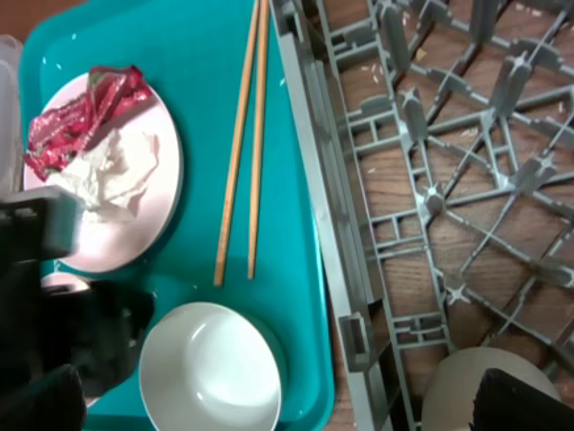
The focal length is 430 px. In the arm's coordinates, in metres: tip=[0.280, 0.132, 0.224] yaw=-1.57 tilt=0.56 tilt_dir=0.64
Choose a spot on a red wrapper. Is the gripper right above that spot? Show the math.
Red wrapper: pixel (63, 129)
Going straight down, the gripper lands at: (385, 293)
Error right in the image ≈ -0.286 m
Error up in the image ≈ 0.134 m
Image right, in the arm's axes = (cos(yaw), sin(yaw)) = (cos(-1.57), sin(-1.57)) = (0.001, -1.000)
Image up, in the arm's axes = (-sin(yaw), cos(yaw)) = (1.000, 0.001)
Move = error right * image right + error up * image up = -0.286 * (0.001, -1.000) + 0.134 * (1.000, 0.001) = (0.134, 0.286) m
Target = tip + move = (0.280, 0.132) + (0.134, 0.286) = (0.414, 0.418) m
Length of the move = sqrt(0.134^2 + 0.286^2) = 0.316 m
Lined up (within 0.02 m)? 0.316 >= 0.02, so no
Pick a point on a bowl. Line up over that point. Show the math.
Bowl: pixel (209, 379)
Going straight down, the gripper lands at: (385, 293)
Error right in the image ≈ -0.146 m
Error up in the image ≈ -0.082 m
Image right, in the arm's axes = (cos(yaw), sin(yaw)) = (cos(-1.57), sin(-1.57)) = (0.001, -1.000)
Image up, in the arm's axes = (-sin(yaw), cos(yaw)) = (1.000, 0.001)
Move = error right * image right + error up * image up = -0.146 * (0.001, -1.000) + (-0.082) * (1.000, 0.001) = (-0.082, 0.146) m
Target = tip + move = (0.280, 0.132) + (-0.082, 0.146) = (0.198, 0.278) m
Length of the move = sqrt((-0.082)^2 + 0.146^2) = 0.167 m
Lined up before the move (within 0.02 m)? 0.167 >= 0.02, so no
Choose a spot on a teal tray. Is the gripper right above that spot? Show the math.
Teal tray: pixel (180, 40)
Going straight down, the gripper lands at: (385, 293)
Error right in the image ≈ -0.185 m
Error up in the image ≈ 0.215 m
Image right, in the arm's axes = (cos(yaw), sin(yaw)) = (cos(-1.57), sin(-1.57)) = (0.001, -1.000)
Image up, in the arm's axes = (-sin(yaw), cos(yaw)) = (1.000, 0.001)
Move = error right * image right + error up * image up = -0.185 * (0.001, -1.000) + 0.215 * (1.000, 0.001) = (0.215, 0.185) m
Target = tip + move = (0.280, 0.132) + (0.215, 0.185) = (0.495, 0.317) m
Length of the move = sqrt(0.215^2 + 0.185^2) = 0.284 m
Lined up (within 0.02 m)? 0.284 >= 0.02, so no
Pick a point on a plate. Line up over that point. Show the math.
Plate: pixel (113, 242)
Going straight down, the gripper lands at: (385, 293)
Error right in the image ≈ -0.251 m
Error up in the image ≈ 0.031 m
Image right, in the arm's axes = (cos(yaw), sin(yaw)) = (cos(-1.57), sin(-1.57)) = (0.001, -1.000)
Image up, in the arm's axes = (-sin(yaw), cos(yaw)) = (1.000, 0.001)
Move = error right * image right + error up * image up = -0.251 * (0.001, -1.000) + 0.031 * (1.000, 0.001) = (0.031, 0.251) m
Target = tip + move = (0.280, 0.132) + (0.031, 0.251) = (0.311, 0.383) m
Length of the move = sqrt(0.031^2 + 0.251^2) = 0.253 m
Lined up before the move (within 0.02 m)? 0.253 >= 0.02, so no
